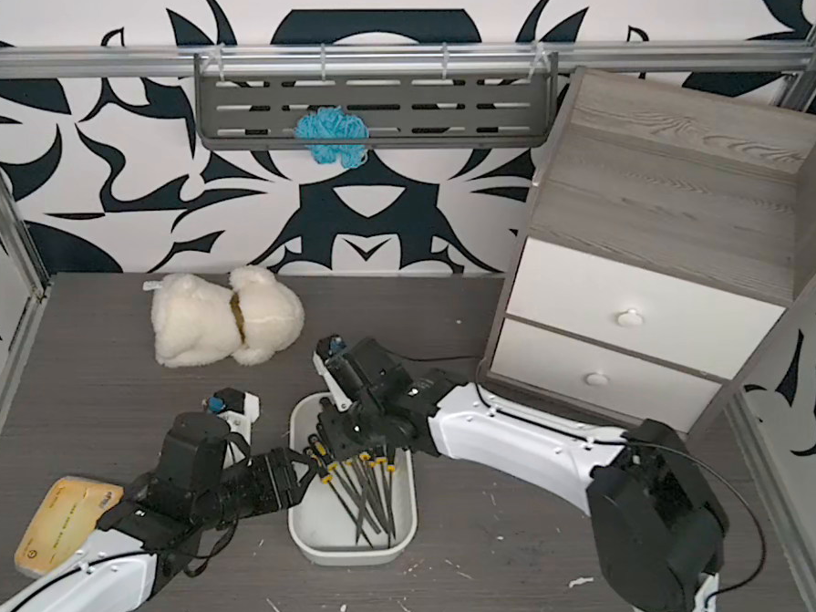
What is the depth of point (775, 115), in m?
0.878
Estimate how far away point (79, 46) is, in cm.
94.3
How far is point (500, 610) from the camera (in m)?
0.861
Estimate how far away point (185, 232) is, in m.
1.185
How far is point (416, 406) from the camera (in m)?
0.673
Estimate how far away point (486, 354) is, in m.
1.037
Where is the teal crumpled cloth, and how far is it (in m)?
(324, 122), 0.923 m
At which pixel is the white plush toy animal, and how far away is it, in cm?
(196, 321), 101.0 cm
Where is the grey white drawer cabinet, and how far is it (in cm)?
(665, 240), 83.2 cm
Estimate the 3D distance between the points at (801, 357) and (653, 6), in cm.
53.6
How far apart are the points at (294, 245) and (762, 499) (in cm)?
82.1
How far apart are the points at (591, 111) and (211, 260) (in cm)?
66.3
